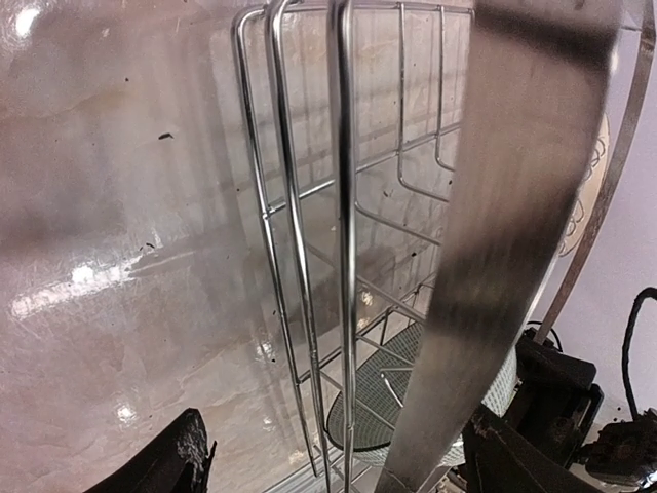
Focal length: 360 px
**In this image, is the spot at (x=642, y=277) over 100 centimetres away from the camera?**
no

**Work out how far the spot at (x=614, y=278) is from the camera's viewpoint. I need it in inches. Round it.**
24 inches

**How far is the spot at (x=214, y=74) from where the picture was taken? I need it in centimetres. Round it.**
11 centimetres

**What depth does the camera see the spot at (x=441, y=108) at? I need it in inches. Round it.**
8 inches

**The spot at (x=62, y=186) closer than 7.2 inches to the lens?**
yes

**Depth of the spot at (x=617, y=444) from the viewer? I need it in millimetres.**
142 millimetres

